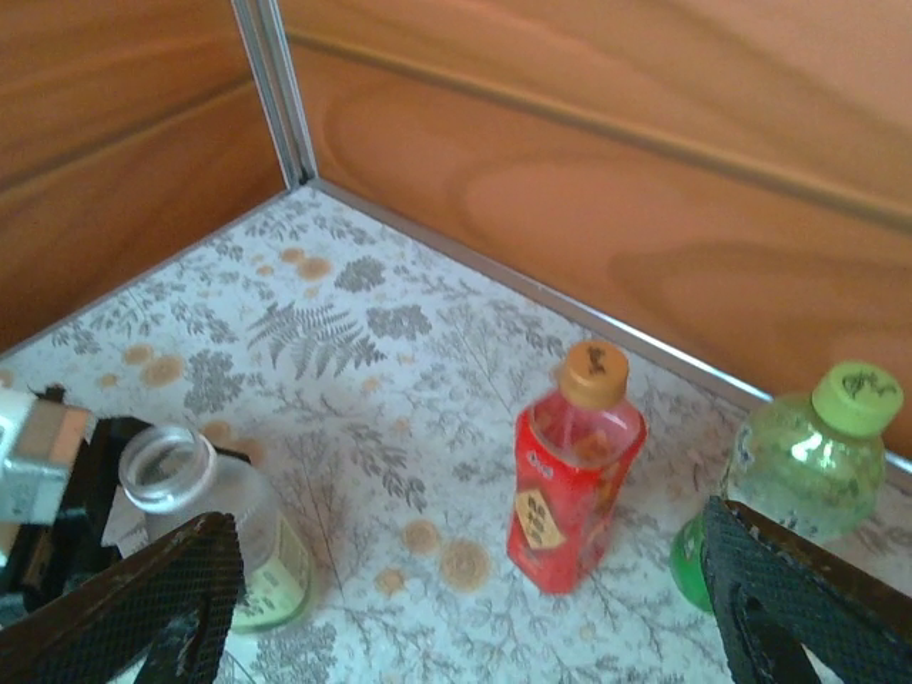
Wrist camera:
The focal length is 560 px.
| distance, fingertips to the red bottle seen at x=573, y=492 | 7.8 in |
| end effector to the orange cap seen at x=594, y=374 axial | 5.8 in |
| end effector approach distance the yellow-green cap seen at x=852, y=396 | 5.1 in |
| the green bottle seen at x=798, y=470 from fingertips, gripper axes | 6.3 in right / 3.9 in down / 5.4 in forward |
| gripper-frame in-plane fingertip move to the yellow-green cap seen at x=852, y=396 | 6.6 in right / 2.1 in down |
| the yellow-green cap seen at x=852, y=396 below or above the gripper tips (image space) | above |
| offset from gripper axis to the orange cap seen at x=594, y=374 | 2.3 in right / 2.0 in down |
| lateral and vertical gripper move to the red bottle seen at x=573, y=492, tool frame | 2.2 in right / 4.8 in down |
